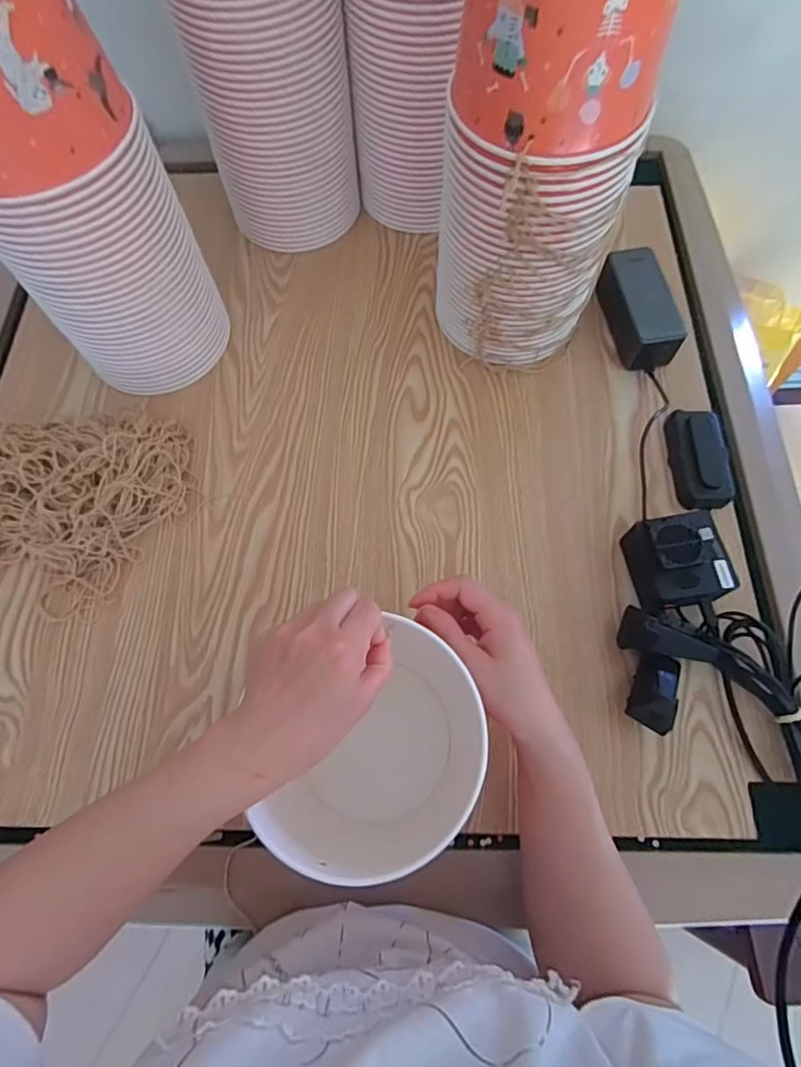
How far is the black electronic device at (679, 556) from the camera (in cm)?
49.3
